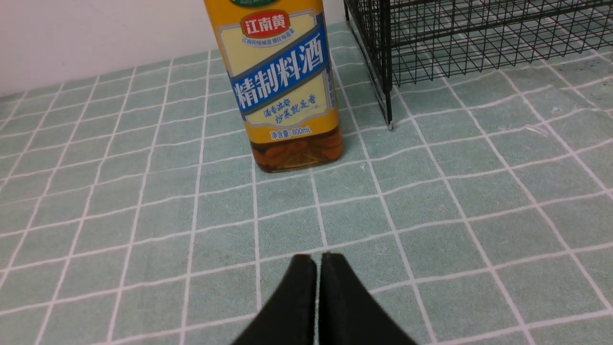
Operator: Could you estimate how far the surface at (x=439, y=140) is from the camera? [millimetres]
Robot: Approx. 357 millimetres
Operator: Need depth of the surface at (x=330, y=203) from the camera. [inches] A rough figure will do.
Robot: Approx. 13 inches
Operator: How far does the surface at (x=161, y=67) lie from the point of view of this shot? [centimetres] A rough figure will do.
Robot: Approx. 55 centimetres
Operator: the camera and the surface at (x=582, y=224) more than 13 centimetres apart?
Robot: Yep
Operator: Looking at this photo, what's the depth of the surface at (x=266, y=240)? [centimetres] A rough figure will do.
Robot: Approx. 30 centimetres
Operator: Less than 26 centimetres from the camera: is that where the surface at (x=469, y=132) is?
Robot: Nope
